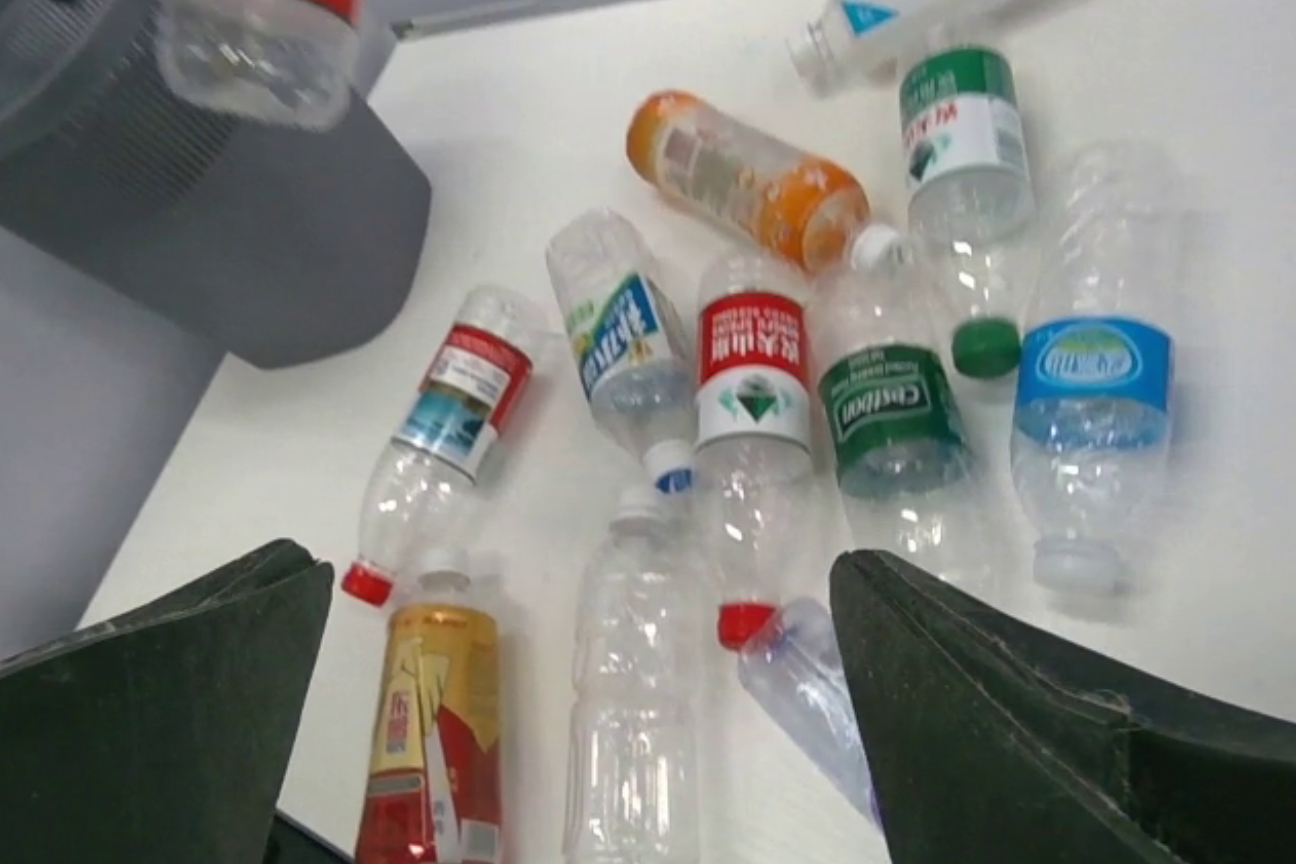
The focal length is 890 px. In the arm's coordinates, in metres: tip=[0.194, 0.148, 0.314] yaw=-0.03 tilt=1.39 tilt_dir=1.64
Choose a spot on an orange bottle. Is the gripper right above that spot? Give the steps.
Orange bottle: at (715, 163)
Where the gripper would land: (932, 781)
Error right in the picture ≈ -0.053 m
Error up in the picture ≈ 0.345 m
Picture right, in the arm's axes = (cos(yaw), sin(yaw)) = (cos(-0.03), sin(-0.03)) = (1.000, -0.030)
Picture up, in the arm's axes = (-sin(yaw), cos(yaw)) = (0.030, 1.000)
Move = error right * picture right + error up * picture up = -0.053 * (1.000, -0.030) + 0.345 * (0.030, 1.000) = (-0.043, 0.347) m
Target = tip + move = (0.194, 0.148) + (-0.043, 0.347) = (0.151, 0.495) m
Length of the move = sqrt((-0.043)^2 + 0.347^2) = 0.350 m
Lined up (within 0.02 m)? 0.350 >= 0.02, so no
